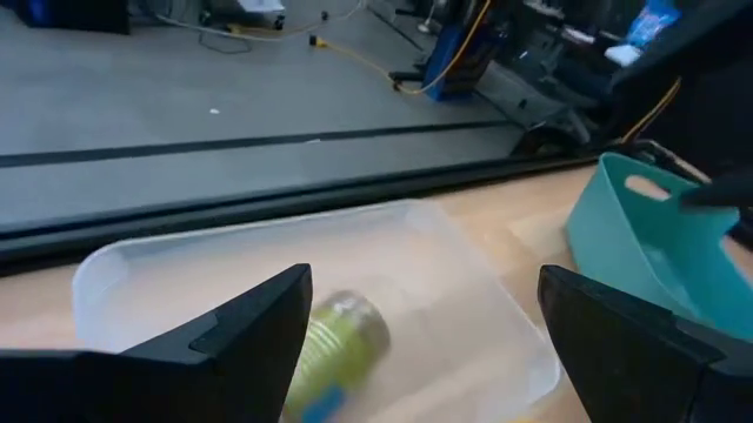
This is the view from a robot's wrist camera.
Could you work out how far sideways the hand must move to line up with the green-label jar seen at (x=335, y=341) (inches)? Tell me briefly. Roughly 1.3 inches to the left.
How far is the green-label jar seen at (x=335, y=341) in front of your fingers, counting only the gripper's forward direction (inches)? Tell me briefly. Around 2.3 inches forward.
